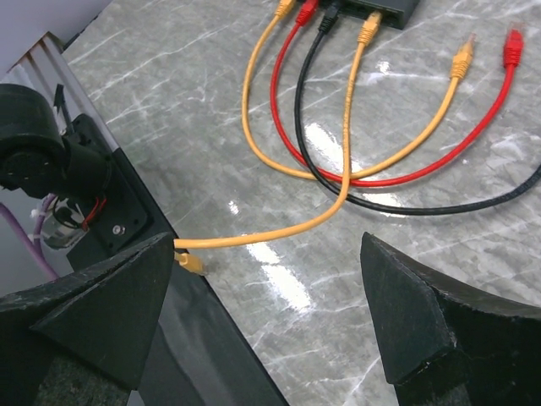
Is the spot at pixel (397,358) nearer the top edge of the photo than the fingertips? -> No.
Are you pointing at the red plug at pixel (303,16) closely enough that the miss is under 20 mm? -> no
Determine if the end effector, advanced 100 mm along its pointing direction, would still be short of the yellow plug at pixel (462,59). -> yes
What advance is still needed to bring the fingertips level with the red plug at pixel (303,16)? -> About 303 mm, forward only.
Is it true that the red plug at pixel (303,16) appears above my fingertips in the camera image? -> Yes.
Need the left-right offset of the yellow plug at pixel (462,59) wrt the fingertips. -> Around 172 mm to the right.
